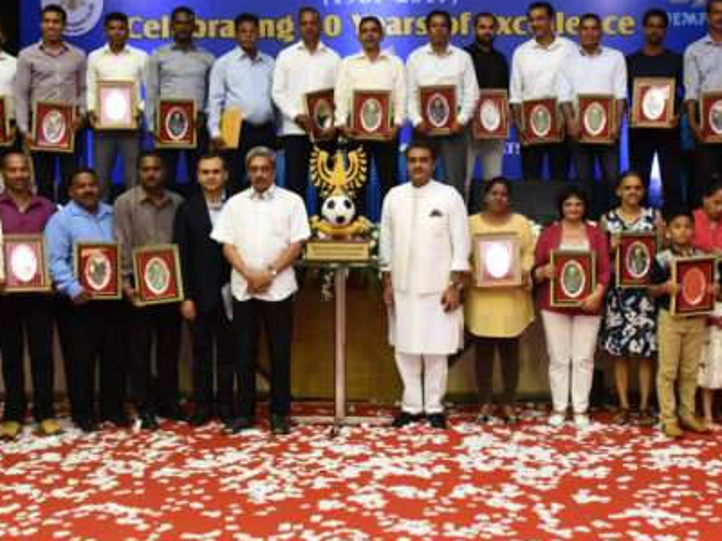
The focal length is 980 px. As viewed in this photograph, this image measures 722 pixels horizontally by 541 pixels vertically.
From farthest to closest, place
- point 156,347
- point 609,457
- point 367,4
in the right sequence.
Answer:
point 367,4 > point 156,347 > point 609,457

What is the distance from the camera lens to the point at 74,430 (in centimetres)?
592

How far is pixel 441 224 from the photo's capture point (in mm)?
5854

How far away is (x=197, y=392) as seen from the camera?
19.7 feet

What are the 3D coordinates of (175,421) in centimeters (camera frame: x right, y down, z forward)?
(-113, 92, 610)

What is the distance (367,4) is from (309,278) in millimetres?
4212

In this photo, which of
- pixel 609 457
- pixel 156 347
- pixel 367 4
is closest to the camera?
pixel 609 457

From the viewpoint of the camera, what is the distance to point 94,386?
21.3 ft

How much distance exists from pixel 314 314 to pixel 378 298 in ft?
1.49

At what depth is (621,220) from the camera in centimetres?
580

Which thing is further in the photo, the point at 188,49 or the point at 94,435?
the point at 188,49

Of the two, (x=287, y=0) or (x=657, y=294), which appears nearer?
(x=657, y=294)

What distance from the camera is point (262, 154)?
566 cm

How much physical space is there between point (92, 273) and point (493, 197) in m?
2.38

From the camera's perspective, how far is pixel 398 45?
9816mm

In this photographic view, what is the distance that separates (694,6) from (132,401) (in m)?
6.66

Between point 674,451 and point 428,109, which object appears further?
point 428,109

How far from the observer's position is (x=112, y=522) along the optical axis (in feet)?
13.5

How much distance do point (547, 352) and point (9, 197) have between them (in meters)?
3.46

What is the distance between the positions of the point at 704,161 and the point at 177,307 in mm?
3730

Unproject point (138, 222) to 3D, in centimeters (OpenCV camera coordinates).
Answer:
(-133, -29, 594)

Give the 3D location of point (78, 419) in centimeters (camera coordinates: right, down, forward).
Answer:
(-166, 87, 587)

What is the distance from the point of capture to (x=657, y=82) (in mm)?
6518
